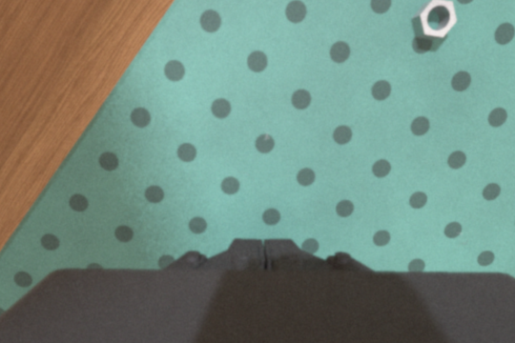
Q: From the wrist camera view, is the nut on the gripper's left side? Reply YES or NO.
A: NO
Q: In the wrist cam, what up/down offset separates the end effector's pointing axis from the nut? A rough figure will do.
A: You need 0.08 metres up.
